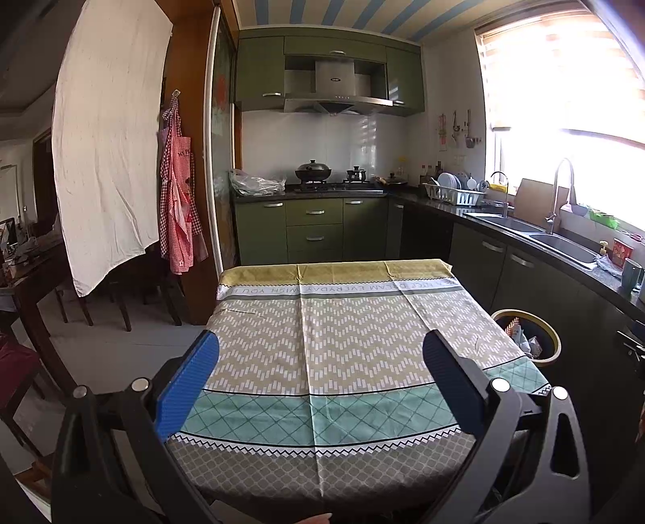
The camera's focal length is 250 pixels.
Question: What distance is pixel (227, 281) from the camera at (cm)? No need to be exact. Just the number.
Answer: 64

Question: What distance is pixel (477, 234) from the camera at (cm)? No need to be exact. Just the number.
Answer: 103

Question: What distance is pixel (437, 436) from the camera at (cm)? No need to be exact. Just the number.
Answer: 23

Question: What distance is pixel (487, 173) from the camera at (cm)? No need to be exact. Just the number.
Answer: 146

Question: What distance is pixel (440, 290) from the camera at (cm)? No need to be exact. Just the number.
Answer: 59

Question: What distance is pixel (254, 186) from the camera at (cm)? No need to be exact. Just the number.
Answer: 185

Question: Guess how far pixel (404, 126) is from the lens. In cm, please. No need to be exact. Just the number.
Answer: 229

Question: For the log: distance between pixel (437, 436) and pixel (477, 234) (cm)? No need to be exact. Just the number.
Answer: 107

